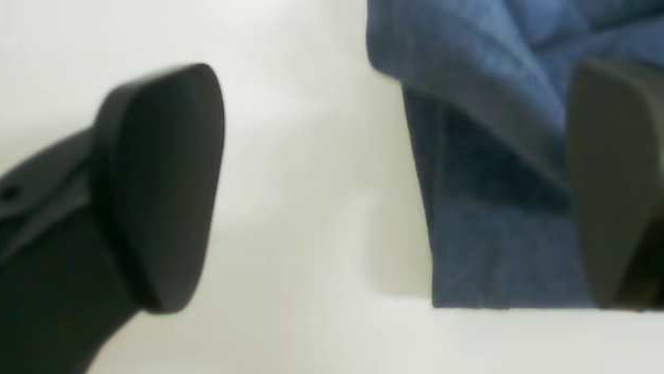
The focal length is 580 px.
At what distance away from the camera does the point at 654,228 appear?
0.072 metres

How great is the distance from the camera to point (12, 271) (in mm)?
72

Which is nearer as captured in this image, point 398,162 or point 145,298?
point 145,298

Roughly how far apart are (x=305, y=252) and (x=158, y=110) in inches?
4.78

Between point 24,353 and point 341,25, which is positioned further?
point 341,25

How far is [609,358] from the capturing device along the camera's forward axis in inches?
6.63

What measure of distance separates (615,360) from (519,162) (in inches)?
2.58

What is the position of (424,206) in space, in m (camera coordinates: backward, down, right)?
(-0.183, 0.006, 0.030)

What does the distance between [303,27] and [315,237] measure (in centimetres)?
7.1

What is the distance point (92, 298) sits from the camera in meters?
0.084

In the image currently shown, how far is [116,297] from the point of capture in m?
0.089

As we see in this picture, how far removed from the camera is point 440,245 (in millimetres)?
179

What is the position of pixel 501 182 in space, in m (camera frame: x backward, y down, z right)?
(-0.169, -0.001, 0.051)

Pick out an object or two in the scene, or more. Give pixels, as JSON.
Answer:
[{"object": "T-shirt", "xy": [463, 53]}]

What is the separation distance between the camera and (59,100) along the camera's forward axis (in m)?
0.242

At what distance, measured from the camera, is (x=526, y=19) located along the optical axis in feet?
0.523

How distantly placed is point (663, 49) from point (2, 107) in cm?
25.3
